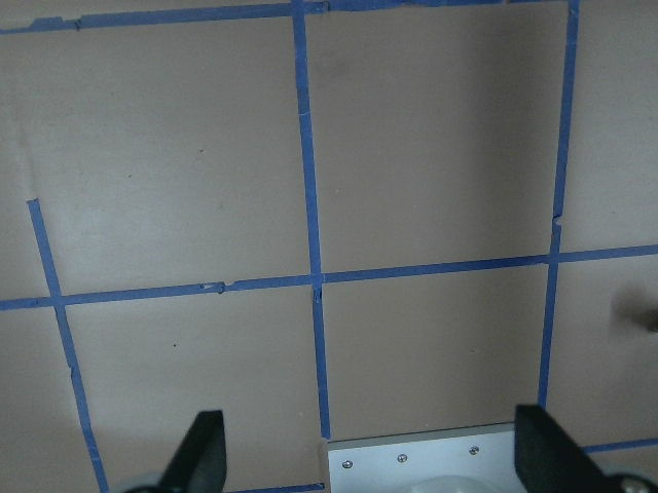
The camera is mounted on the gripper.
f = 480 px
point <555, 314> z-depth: 50 cm.
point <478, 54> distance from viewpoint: 42 cm.
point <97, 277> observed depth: 45 cm.
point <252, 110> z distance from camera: 42 cm.
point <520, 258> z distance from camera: 48 cm.
